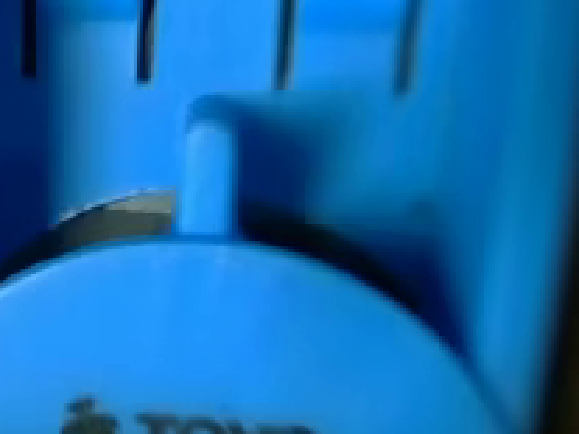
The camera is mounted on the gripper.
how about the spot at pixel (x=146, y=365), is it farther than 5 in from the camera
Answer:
No
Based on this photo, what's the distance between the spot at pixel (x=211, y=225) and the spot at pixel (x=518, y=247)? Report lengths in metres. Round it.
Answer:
Roughly 0.02 m
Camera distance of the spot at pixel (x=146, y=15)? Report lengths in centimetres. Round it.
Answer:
Roughly 8 cm
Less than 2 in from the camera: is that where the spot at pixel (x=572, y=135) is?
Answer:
No
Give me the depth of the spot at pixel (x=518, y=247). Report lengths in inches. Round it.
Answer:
Roughly 3 in
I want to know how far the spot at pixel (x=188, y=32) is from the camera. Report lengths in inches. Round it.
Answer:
Roughly 3 in
